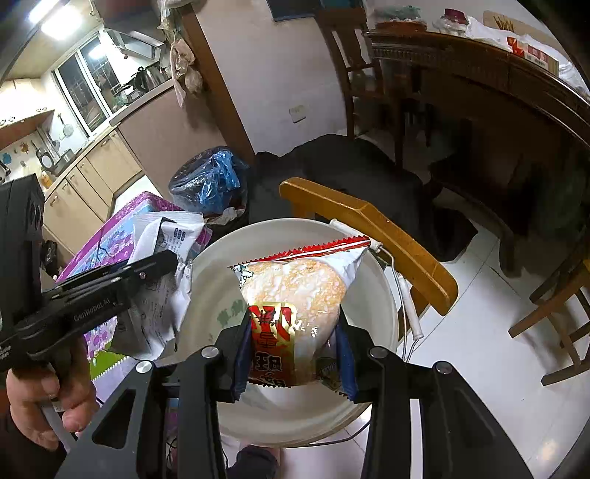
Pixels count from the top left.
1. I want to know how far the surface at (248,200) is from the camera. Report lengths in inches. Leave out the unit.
39.8
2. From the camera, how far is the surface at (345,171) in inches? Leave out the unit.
35.6
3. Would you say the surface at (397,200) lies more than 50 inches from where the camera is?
No.
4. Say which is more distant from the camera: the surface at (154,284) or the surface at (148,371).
surface at (154,284)
